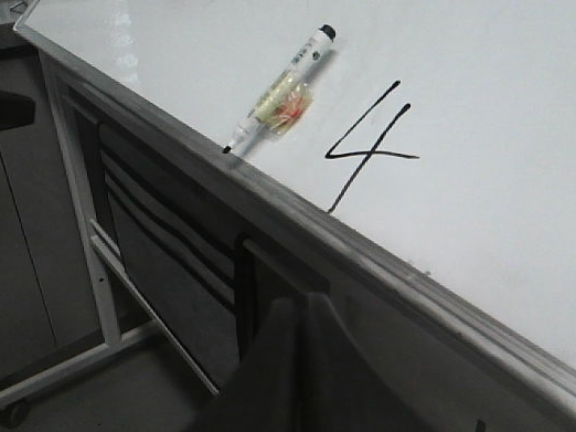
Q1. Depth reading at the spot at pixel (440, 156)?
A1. About 0.342m.

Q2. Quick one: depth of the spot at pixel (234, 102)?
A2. It's 0.483m away.

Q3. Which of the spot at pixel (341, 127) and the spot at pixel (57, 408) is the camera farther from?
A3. Probably the spot at pixel (57, 408).

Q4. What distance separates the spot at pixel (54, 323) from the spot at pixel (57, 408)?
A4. About 0.224m.

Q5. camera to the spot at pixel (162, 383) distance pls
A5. 1.396m.

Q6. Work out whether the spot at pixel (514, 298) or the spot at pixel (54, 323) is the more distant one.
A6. That's the spot at pixel (54, 323).

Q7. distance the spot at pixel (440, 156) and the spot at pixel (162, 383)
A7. Close to 1.221m.

